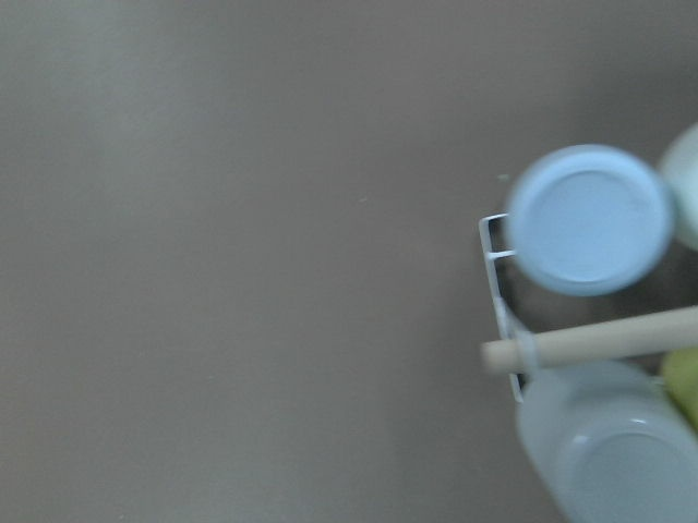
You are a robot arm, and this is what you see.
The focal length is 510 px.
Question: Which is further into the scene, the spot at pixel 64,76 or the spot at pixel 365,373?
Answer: spot at pixel 64,76

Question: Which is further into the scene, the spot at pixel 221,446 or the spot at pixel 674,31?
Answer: spot at pixel 221,446

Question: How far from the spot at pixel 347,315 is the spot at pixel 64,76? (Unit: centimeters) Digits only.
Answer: 32.9

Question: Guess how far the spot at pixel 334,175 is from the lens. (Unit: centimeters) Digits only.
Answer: 38.8

